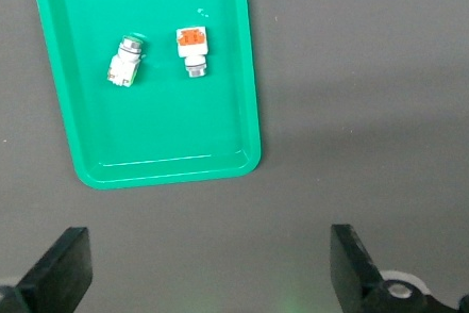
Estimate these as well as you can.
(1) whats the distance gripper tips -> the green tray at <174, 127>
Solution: It measures 43.7 cm.
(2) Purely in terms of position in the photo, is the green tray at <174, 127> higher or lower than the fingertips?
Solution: In the photo, the green tray at <174, 127> appears higher than the fingertips.
